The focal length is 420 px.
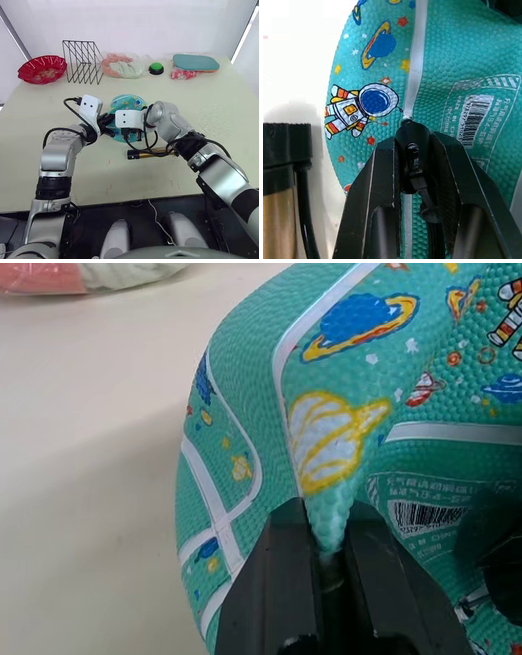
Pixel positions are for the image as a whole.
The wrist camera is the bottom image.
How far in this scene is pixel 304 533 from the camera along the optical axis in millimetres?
71

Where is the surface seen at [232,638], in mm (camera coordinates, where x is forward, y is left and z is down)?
(61, 4, 27)

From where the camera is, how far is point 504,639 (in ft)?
0.456

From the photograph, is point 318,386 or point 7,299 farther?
point 7,299

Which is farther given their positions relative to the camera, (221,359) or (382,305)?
(221,359)

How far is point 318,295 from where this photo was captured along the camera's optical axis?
94mm

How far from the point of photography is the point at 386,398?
0.076 metres

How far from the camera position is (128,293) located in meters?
0.393

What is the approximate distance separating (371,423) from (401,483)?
0.076 m

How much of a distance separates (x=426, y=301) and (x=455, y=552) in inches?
3.92

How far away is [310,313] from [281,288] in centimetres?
2.1

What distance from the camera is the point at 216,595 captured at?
12.2cm

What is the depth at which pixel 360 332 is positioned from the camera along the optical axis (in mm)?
81

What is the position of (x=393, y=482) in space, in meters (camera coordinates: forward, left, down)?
(0.143, -0.046, 0.008)

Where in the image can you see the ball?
(403, 425)

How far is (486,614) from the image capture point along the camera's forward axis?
0.142 metres

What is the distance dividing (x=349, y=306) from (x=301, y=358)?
1.5cm

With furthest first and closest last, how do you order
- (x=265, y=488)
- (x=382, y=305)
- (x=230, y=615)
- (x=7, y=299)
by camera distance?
(x=7, y=299) → (x=265, y=488) → (x=382, y=305) → (x=230, y=615)
